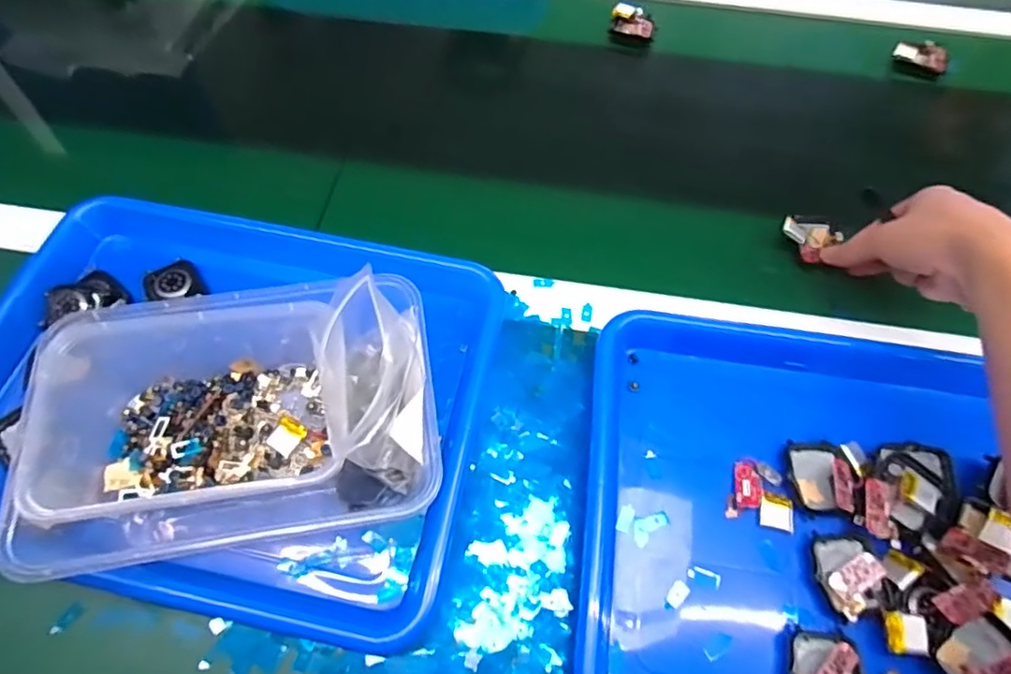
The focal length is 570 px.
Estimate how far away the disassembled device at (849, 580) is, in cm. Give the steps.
Edges: (851, 538), (851, 623)
Actual size: about 4.9 cm
Size in pixels = 623 - 538 = 85 px
Depth = focal length * actual size / size in pixels = 570 * 4.9 / 85 = 32.9 cm
